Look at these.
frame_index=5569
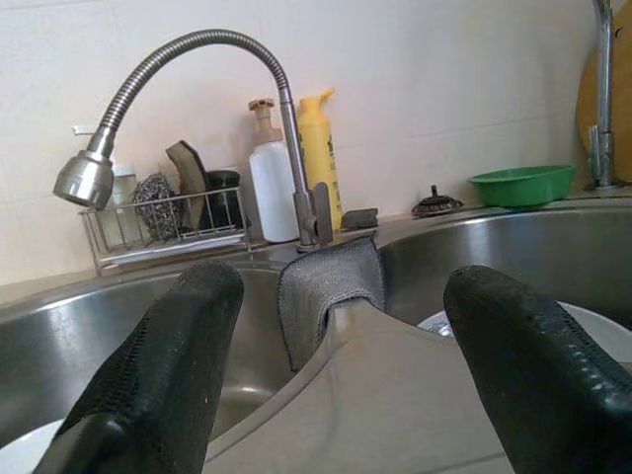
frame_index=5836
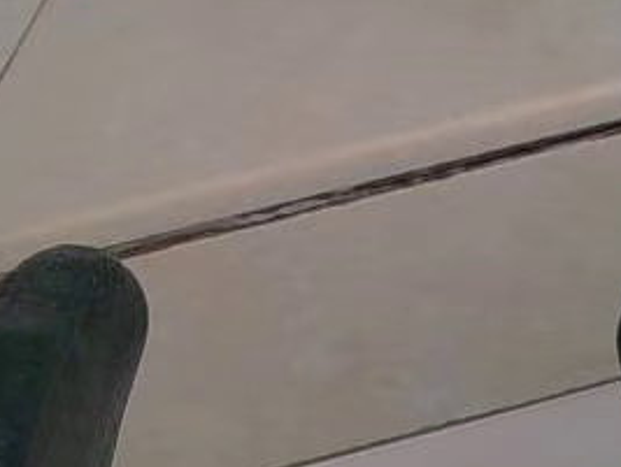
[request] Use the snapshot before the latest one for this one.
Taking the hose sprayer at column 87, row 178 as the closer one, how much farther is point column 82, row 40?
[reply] 21.1 cm.
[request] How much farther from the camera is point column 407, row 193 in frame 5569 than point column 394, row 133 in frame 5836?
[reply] 40.9 cm.
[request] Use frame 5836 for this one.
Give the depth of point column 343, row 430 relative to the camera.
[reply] 24.8 cm.
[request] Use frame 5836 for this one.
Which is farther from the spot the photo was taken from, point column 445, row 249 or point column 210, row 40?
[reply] Point column 210, row 40.
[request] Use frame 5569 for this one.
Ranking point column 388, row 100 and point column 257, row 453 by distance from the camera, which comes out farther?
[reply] Point column 388, row 100.
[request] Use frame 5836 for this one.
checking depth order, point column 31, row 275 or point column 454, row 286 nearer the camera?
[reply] Point column 31, row 275.
